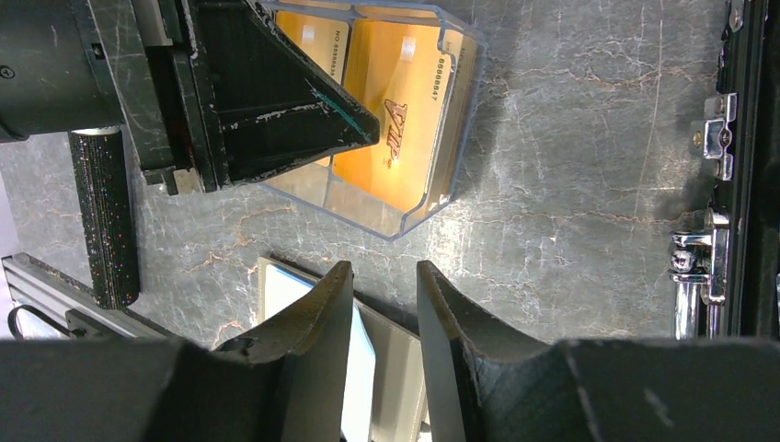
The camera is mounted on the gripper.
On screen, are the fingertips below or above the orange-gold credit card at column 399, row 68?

below

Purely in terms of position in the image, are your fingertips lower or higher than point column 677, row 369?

higher

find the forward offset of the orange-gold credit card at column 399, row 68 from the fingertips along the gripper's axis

10.1 centimetres

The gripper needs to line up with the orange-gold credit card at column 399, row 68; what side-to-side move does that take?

right 0.7 centimetres

